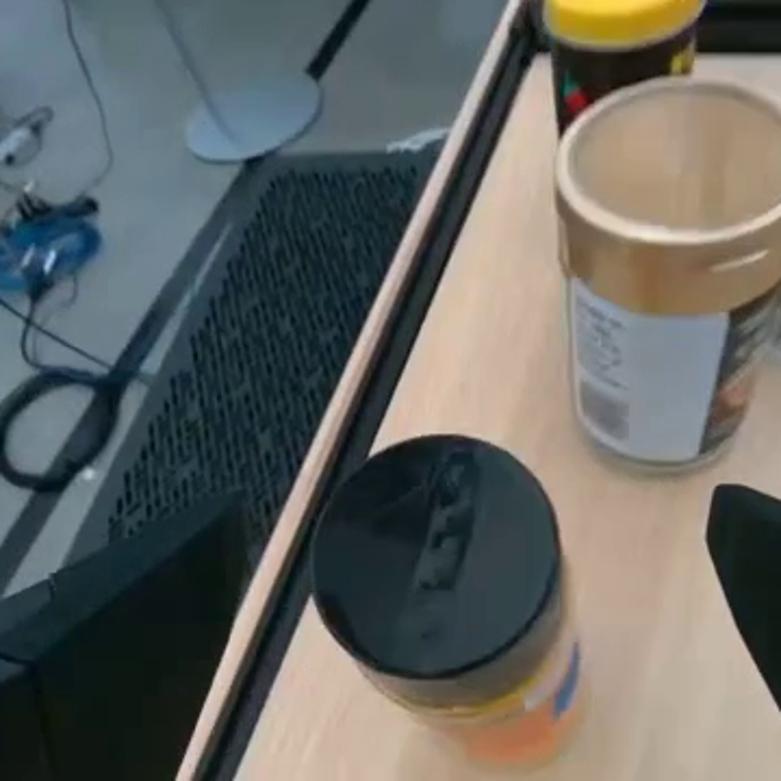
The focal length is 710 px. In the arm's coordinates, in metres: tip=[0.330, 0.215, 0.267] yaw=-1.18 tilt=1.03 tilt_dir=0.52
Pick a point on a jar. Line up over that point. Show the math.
Jar: pixel (443, 591)
Spot straight below the gripper: (499, 545)
Error right in the picture ≈ -0.010 m
Error up in the picture ≈ -0.008 m
Picture right, in the arm's axes = (cos(yaw), sin(yaw)) = (cos(-1.18), sin(-1.18)) = (0.381, -0.925)
Picture up, in the arm's axes = (-sin(yaw), cos(yaw)) = (0.925, 0.381)
Move = error right × picture right + error up × picture up = -0.010 × (0.381, -0.925) + (-0.008) × (0.925, 0.381) = (-0.011, 0.006) m
Target = tip + move = (0.330, 0.215) + (-0.011, 0.006) = (0.319, 0.221) m
Length of the move = √((-0.011)² + 0.006²) = 0.013 m
Lined up before the move (within 0.02 m)? 0.013 < 0.02, so yes
